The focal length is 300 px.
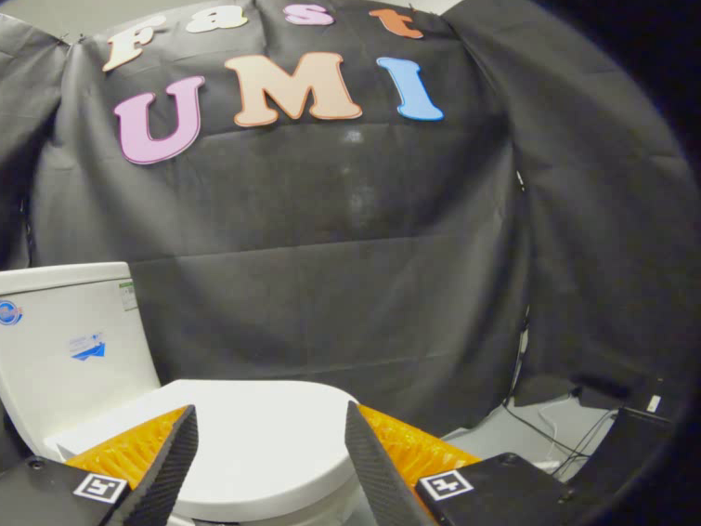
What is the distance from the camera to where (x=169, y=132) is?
2.222 feet

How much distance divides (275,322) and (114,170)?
0.695 meters

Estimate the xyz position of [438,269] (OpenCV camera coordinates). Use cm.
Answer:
(25.4, 1.8, 84.8)

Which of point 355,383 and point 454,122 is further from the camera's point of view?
point 454,122

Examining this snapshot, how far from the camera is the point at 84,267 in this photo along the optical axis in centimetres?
39.6

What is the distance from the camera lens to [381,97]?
2.614 ft

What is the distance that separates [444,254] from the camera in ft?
2.810

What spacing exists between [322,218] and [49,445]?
0.819 m

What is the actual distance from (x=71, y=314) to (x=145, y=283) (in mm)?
330

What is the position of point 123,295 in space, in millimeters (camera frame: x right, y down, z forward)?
(-446, 66, 478)

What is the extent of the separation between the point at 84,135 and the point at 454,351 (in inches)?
54.77

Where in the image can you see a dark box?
[628,449]

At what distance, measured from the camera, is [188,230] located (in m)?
0.701

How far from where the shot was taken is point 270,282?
0.741 meters

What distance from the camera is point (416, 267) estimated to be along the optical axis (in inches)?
32.86

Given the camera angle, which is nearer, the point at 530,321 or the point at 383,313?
the point at 383,313

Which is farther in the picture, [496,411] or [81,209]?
[496,411]

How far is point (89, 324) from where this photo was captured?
37.6 centimetres
